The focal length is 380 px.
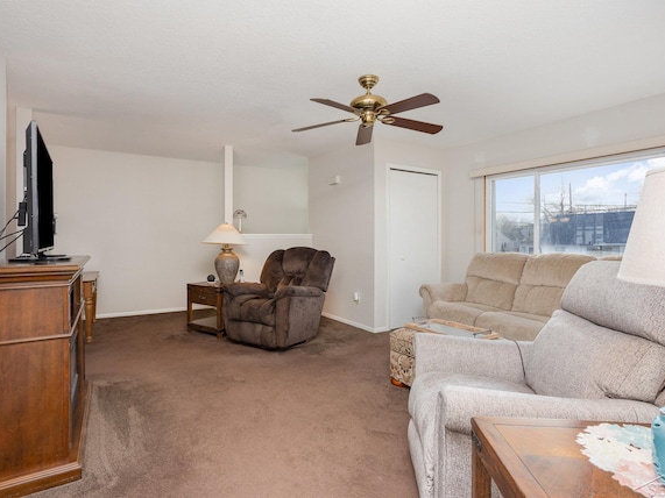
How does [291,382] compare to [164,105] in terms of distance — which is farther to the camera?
[164,105]

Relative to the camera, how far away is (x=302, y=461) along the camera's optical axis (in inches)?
71.9

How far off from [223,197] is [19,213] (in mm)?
4189

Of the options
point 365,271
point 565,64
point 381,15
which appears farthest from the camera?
point 365,271

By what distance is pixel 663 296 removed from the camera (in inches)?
47.1

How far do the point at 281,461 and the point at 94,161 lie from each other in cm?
490

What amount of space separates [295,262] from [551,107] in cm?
296

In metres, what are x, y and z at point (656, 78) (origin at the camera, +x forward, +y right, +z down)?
(2.84, 2.41, -1.27)

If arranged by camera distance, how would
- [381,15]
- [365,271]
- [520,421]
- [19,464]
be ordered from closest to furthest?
[520,421], [19,464], [381,15], [365,271]

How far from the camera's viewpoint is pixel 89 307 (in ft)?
13.1

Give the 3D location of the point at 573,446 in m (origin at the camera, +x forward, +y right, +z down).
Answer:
(0.89, 0.56, 0.46)

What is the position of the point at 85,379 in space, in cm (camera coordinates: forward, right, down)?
(283, -187, 99)

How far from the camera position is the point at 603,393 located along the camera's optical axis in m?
1.26

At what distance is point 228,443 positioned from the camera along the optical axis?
6.50 ft

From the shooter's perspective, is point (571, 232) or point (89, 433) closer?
point (89, 433)

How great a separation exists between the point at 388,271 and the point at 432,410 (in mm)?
3116

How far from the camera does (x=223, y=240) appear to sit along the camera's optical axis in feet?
14.3

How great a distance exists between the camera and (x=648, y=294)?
4.07 feet

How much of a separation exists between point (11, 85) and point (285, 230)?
428 cm

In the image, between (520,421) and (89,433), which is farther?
(89,433)

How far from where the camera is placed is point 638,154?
10.8 ft

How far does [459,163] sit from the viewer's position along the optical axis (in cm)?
485

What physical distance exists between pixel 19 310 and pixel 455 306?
325 cm
